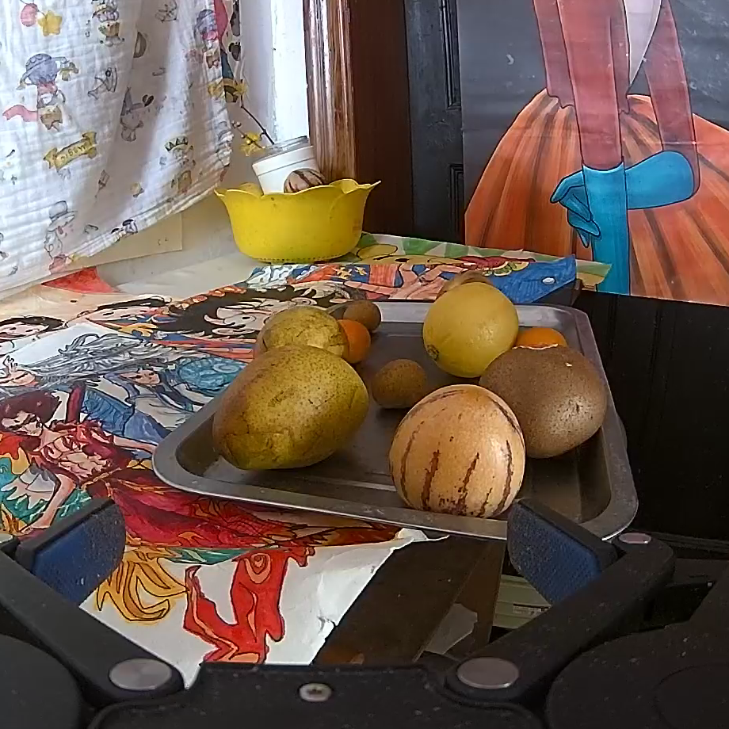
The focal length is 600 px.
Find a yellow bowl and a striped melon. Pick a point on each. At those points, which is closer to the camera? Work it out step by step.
Yellow bowl: pixel (315, 223), depth ≈ 71.3 cm
Striped melon: pixel (456, 456), depth ≈ 20.2 cm
Depths: 20.2 < 71.3
Closer: striped melon
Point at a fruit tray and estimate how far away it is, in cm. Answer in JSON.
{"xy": [588, 485], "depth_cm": 22.5}
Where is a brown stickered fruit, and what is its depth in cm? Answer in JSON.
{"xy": [557, 395], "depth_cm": 23.4}
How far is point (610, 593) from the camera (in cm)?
6.9
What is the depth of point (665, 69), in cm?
75.6
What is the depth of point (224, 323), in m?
0.51
